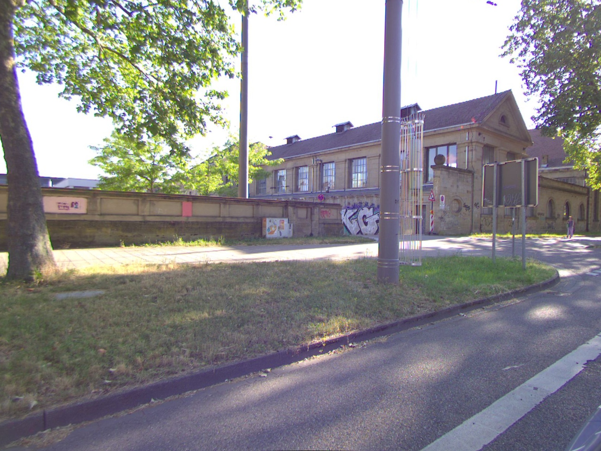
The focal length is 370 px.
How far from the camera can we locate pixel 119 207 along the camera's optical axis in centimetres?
1258

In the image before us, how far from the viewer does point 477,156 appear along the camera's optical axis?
2687 centimetres

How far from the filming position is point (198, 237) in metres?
14.0

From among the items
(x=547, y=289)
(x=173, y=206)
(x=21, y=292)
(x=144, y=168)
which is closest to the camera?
(x=21, y=292)

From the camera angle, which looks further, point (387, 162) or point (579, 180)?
point (579, 180)

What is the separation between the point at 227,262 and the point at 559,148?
188ft

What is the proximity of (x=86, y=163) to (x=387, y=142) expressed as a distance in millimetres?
22508

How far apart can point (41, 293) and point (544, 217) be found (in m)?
40.7

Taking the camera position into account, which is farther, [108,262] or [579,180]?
[579,180]

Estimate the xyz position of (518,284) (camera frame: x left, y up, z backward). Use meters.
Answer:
(-4.56, -1.18, -7.69)

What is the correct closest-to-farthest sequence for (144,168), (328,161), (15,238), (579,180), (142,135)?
(15,238) < (142,135) < (144,168) < (328,161) < (579,180)

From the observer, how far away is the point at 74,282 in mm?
6478

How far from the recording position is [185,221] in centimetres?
1388

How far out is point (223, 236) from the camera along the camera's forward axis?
14826 millimetres

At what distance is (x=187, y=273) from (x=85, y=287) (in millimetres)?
1854

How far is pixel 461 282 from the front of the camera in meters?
7.27

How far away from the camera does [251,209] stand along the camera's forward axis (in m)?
15.7

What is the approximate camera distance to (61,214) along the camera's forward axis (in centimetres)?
1152

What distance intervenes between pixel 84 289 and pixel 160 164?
14.9 metres

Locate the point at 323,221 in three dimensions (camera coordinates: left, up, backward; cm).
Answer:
(-111, 20, -1807)

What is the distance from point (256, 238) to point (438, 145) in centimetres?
2083

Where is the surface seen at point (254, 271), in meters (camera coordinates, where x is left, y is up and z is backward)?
(1.00, -0.96, -8.04)
